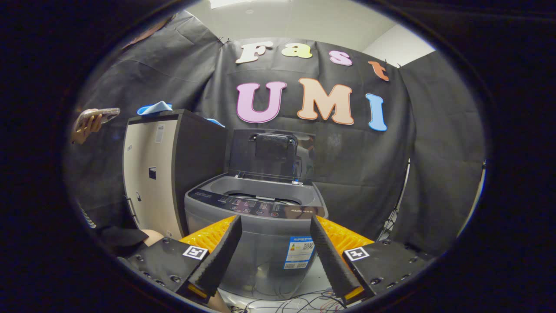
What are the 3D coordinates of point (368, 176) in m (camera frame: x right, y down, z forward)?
(0.518, 0.096, 0.732)

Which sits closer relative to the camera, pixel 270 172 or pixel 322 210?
pixel 322 210

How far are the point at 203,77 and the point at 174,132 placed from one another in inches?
29.97

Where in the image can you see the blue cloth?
(155, 108)

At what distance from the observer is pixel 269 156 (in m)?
0.557

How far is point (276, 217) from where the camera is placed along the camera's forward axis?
247 millimetres

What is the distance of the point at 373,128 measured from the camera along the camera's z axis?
2.353 ft

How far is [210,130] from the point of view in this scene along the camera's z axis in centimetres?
40.5

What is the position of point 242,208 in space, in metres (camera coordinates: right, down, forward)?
(-0.078, 0.107, 0.265)

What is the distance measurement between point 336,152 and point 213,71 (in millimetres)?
1035

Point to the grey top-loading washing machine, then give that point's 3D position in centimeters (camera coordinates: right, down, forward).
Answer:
(256, 226), at (-4.5, 13.4, 23.3)

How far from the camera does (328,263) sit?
0.228 feet

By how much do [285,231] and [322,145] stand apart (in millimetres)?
596

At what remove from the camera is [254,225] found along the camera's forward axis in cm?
23.3

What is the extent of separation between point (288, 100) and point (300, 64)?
364 mm

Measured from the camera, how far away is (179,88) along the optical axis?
1.771ft

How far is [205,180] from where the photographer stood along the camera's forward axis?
1.364ft

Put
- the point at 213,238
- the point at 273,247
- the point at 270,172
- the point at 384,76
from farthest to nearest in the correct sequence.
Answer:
1. the point at 384,76
2. the point at 270,172
3. the point at 273,247
4. the point at 213,238

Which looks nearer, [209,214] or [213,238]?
[213,238]
